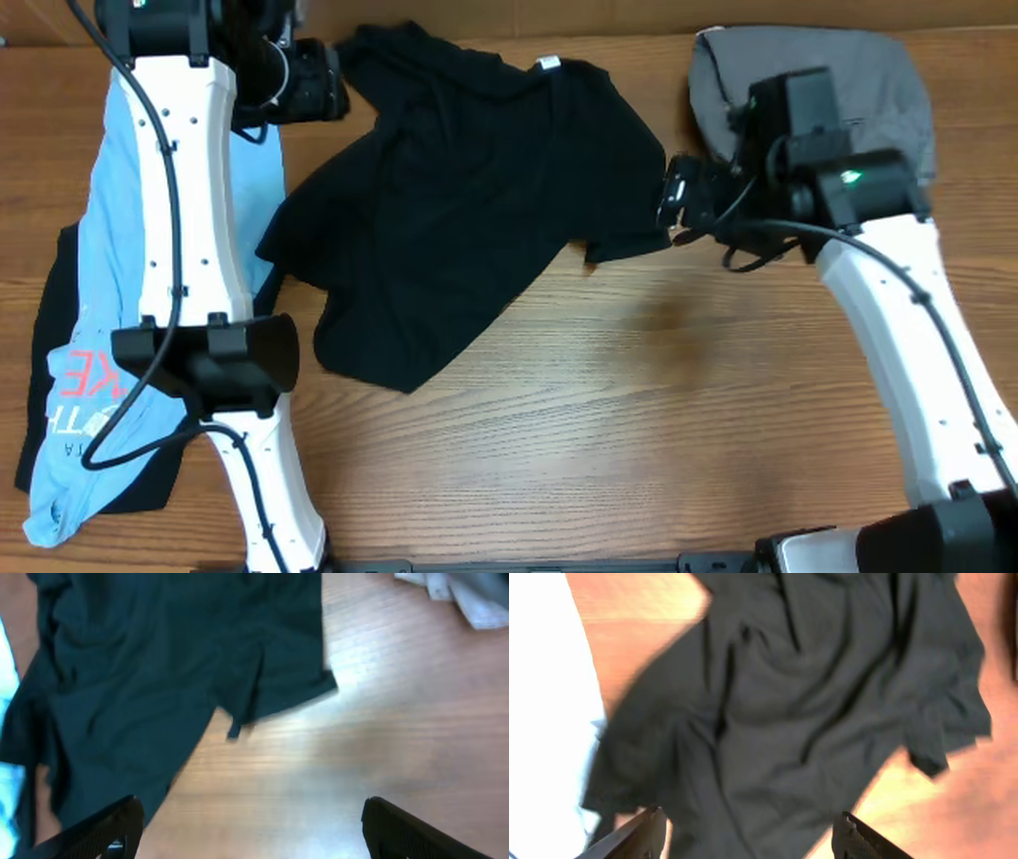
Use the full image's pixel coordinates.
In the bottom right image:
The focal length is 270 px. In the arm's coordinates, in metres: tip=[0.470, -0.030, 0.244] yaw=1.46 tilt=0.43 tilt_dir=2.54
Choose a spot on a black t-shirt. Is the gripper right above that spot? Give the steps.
Black t-shirt: pixel (800, 716)
Going straight down, the gripper lands at: (707, 736)
Error right in the picture ≈ 0.121 m
Error up in the picture ≈ 0.024 m
Picture right, in the arm's axes = (cos(yaw), sin(yaw)) = (cos(1.46), sin(1.46)) = (0.111, 0.994)
Picture up, in the arm's axes = (-sin(yaw), cos(yaw)) = (-0.994, 0.111)
Move = error right × picture right + error up × picture up = 0.121 × (0.111, 0.994) + 0.024 × (-0.994, 0.111) = (-0.010, 0.123) m
New position = tip + move = (0.470, -0.030) + (-0.010, 0.123) = (0.460, 0.093) m
Distance to move = √((-0.010)² + 0.123²) = 0.123 m
Lined up (within 0.02 m)? 0.123 ≥ 0.02, so no
